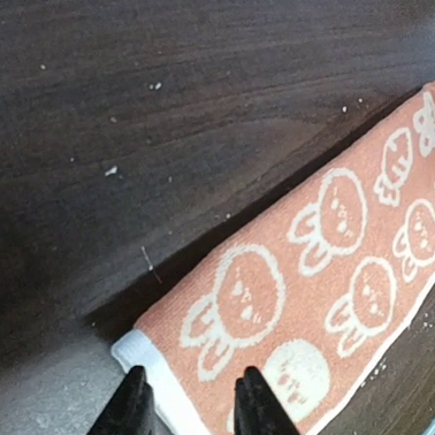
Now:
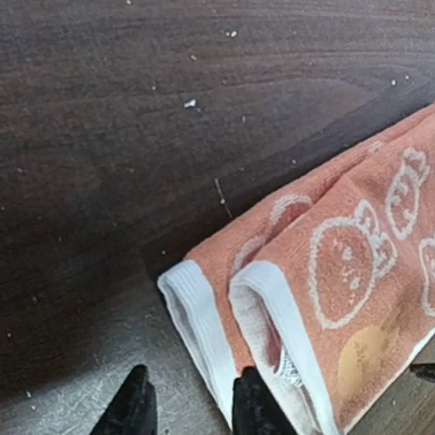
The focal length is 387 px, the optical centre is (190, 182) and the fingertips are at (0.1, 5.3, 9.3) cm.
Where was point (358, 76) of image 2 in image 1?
[302, 110]
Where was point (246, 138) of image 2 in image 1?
[174, 199]
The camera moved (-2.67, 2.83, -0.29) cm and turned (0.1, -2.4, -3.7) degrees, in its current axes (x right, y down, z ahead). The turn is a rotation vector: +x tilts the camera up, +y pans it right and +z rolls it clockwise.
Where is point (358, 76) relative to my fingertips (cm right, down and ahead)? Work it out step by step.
Same point in image 1: (302, 110)
Lens distortion: too large to triangulate
Depth by eye ≈ 22.1 cm
Right of the camera ≈ 10.5 cm
Down from the camera ≈ -6.7 cm
From the fingertips = (right, down, depth) - fingertips = (10.5, -6.7, 22.1) - (0.1, 5.3, 9.3) = (10.4, -12.0, 12.8) cm
Between the fingers? no
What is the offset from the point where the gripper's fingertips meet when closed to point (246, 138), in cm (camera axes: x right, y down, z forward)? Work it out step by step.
Same point in image 1: (174, 199)
Lens distortion: small
With the camera's turn undone = (174, 199) rotated by (-0.1, 2.4, 3.7) degrees = (189, 199)
Disparity in y = 199 - 138 = 61 px
Pixels from centre = 199 - 182 = 17 px
Depth = (focal length * move down - pixels from centre * move ahead) / disparity = (387 * 2.83 - 17 * (-0.29)) / 61 = (1095.21 - (-4.93)) / 61 = 1100.14 / 61 = 18.0 cm
Right of the camera = (x - centre x) * depth / focal length = (246 - 190) * 18.0 / 387 = 2.6 cm
Down from the camera = (y - centre y) * depth / focal length = (138 - 182) * 18.0 / 387 = -2.0 cm
From the fingertips = (right, down, depth) - fingertips = (2.6, -2.0, 18.0) - (0.1, 5.3, 9.3) = (2.5, -7.3, 8.7) cm
Between the fingers? no
